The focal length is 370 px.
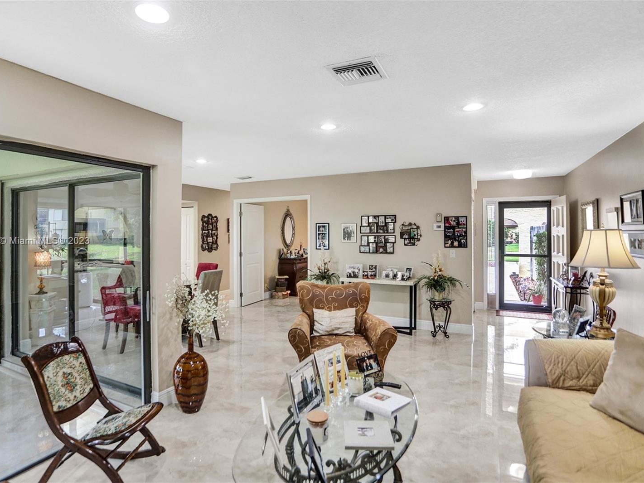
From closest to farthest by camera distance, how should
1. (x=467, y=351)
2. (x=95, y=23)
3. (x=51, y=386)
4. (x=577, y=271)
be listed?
(x=95, y=23) → (x=51, y=386) → (x=467, y=351) → (x=577, y=271)

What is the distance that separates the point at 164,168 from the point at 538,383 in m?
3.21

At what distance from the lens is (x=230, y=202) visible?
7494 millimetres

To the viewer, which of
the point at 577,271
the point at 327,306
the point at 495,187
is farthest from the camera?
the point at 495,187

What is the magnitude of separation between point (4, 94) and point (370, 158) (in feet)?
12.8

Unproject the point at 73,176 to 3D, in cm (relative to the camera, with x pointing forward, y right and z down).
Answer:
(260, -181, -48)

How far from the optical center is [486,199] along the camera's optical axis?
23.2 feet

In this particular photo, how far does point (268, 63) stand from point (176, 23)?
582 millimetres

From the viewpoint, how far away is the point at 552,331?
3.44 meters

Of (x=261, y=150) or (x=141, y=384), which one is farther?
(x=261, y=150)

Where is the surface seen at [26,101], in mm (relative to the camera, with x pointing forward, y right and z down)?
(2143, -1787, -843)

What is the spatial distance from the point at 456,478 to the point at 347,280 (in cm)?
393

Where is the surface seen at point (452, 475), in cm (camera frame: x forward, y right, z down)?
(224, 78, 141)

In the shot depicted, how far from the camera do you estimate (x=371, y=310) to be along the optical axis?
6.02 meters

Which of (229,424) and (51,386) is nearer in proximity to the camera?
(51,386)

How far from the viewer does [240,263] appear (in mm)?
7313

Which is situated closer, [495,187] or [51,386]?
[51,386]

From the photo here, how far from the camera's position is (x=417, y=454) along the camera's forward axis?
245 centimetres

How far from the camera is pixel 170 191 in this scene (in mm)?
3128

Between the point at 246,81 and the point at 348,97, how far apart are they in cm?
78

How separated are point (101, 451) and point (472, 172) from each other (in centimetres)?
555

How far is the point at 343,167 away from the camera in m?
5.72

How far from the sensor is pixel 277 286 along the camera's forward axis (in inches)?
329
